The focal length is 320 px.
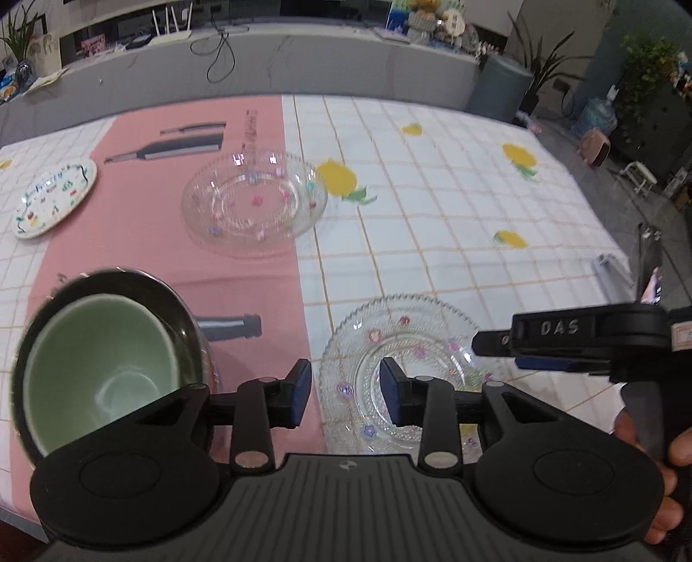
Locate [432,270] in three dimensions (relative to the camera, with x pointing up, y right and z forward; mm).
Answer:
(18, 84, 307)

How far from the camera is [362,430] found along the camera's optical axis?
217 millimetres

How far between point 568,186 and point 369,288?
47.7cm

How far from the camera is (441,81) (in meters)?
1.330

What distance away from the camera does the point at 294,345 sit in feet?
0.804

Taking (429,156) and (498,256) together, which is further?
(429,156)

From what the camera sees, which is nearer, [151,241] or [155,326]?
[155,326]

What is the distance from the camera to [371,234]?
0.319 m

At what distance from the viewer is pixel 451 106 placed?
1.457 m

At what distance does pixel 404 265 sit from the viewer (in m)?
0.305

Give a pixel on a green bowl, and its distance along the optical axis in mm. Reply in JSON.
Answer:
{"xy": [99, 359], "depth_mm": 146}

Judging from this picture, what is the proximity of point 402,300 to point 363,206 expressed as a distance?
0.117m

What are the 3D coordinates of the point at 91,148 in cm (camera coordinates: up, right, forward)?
(21.8, -39.3, 34.5)

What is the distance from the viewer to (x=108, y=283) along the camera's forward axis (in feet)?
0.472

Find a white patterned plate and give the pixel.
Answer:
(52, 199)

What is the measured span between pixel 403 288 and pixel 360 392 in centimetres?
10.4

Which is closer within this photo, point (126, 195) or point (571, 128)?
point (126, 195)

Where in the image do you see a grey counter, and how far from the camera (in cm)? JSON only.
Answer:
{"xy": [302, 56], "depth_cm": 114.8}

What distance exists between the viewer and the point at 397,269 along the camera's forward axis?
301mm

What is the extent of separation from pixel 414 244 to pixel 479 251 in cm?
7.9
